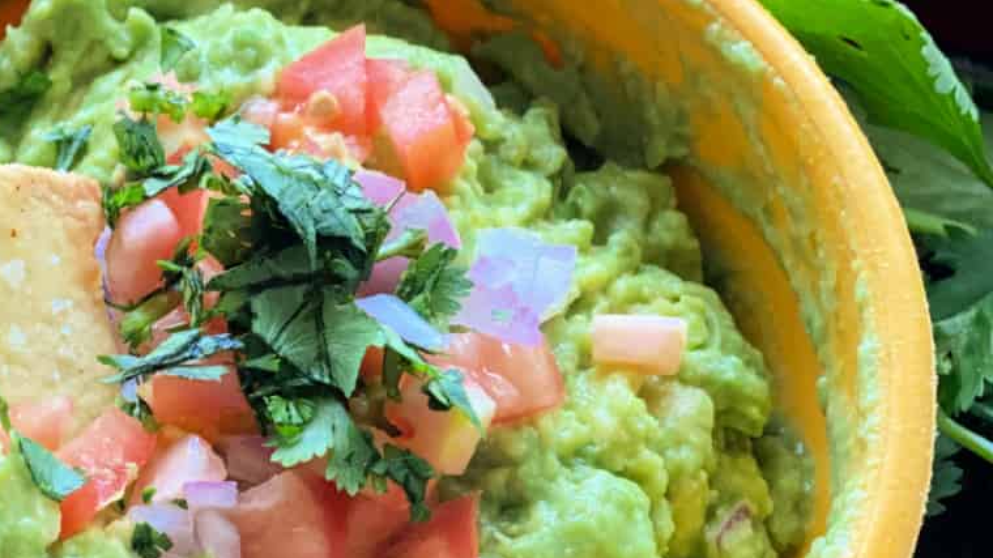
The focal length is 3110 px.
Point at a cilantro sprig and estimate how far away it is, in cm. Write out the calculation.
Pixel: (281, 292)
Edge pixels: (135, 92), (423, 514)
Size in pixels = sqrt((423 - 135)^2 + (514 - 92)^2) = 511 px
Actual size: about 5.2 cm
Distance from the camera = focal length * actual size / size in pixels = 3110 * 5.2 / 511 = 31.6 cm
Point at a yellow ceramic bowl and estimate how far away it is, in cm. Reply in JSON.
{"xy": [734, 194], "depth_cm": 35.4}
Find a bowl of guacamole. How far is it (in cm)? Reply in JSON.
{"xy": [281, 416], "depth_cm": 30.5}
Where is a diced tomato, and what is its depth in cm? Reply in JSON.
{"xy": [293, 537], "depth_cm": 30.8}
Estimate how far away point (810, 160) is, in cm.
33.8
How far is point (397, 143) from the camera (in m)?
0.33
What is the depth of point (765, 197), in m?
0.35
